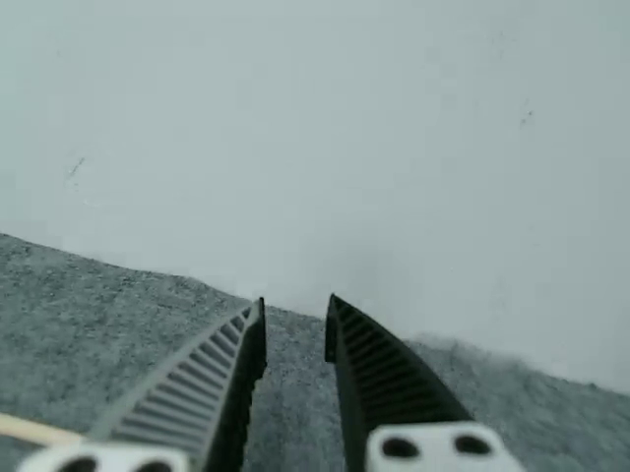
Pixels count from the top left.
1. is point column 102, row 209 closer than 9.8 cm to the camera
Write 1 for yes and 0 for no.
0
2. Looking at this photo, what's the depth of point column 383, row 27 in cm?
Approx. 17.3 cm
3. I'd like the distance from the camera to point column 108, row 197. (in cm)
Approx. 22.7 cm
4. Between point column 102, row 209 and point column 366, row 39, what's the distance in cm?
Approx. 15.4 cm
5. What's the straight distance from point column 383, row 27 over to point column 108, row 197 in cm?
Approx. 15.4 cm
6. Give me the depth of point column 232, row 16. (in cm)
Approx. 17.9 cm
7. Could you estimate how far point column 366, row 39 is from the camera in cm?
Approx. 17.6 cm
